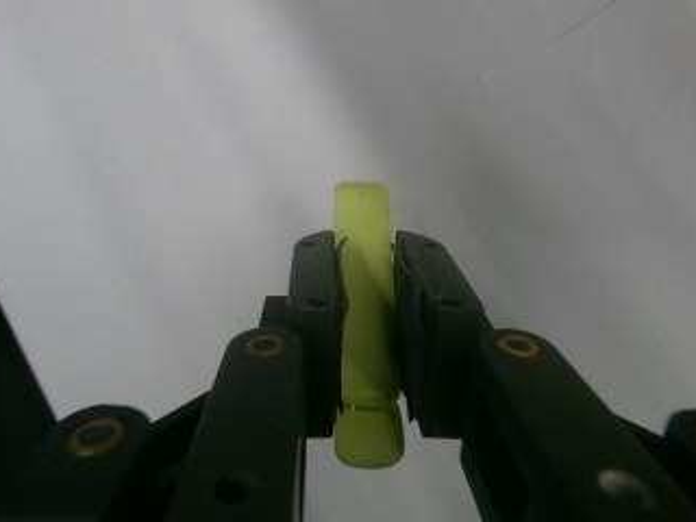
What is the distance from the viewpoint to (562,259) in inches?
6.12

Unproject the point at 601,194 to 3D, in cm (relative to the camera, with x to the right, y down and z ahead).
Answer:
(8.3, -2.2, 15.8)

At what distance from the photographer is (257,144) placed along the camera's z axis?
6.45 inches

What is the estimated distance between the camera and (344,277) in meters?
0.10

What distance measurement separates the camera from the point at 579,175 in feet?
0.52

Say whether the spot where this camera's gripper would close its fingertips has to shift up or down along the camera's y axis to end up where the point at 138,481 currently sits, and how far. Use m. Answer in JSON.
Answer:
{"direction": "down", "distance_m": 0.019}

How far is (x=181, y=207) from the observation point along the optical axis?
16.1cm

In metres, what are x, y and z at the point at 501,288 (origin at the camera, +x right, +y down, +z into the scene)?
(0.049, 0.009, 0.155)

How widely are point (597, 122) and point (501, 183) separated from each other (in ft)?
0.13

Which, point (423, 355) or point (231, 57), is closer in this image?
point (423, 355)

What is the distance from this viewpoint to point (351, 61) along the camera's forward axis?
0.547 ft

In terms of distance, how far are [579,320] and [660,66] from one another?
3.58 inches

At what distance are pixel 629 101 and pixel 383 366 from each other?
0.440 ft

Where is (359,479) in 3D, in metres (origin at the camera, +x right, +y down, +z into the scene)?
(0.004, 0.069, 0.148)

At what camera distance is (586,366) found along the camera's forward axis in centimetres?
15.1

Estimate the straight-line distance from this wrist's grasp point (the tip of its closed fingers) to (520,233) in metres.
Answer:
0.07

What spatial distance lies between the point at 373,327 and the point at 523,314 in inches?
3.07

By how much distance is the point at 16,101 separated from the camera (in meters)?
0.17

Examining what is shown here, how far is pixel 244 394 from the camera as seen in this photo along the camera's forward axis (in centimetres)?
6.1

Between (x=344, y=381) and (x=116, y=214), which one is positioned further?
(x=116, y=214)

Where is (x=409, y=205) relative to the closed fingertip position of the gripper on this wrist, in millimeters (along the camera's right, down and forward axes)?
(17, -25, 47)

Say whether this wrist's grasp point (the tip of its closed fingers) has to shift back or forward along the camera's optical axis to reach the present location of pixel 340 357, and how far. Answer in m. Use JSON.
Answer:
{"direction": "back", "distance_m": 0.029}

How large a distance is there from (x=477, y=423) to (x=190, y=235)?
118 mm
